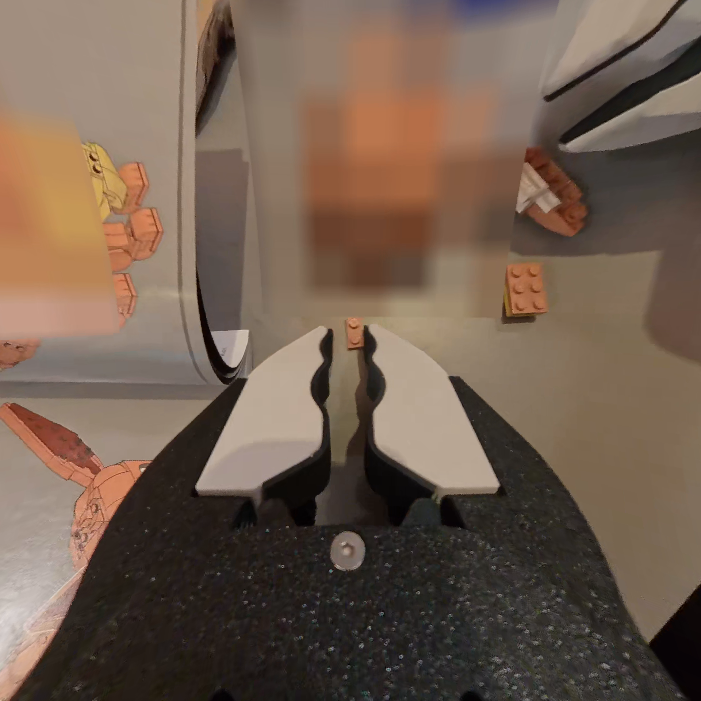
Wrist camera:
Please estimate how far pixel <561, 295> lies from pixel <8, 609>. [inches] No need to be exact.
11 in.
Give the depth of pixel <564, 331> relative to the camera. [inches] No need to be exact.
6 in.
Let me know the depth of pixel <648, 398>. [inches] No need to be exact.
5 in.
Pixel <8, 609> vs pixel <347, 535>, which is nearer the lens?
Pixel <347, 535>.
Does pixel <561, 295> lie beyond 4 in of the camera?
Yep.
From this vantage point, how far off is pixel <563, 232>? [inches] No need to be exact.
5 in.
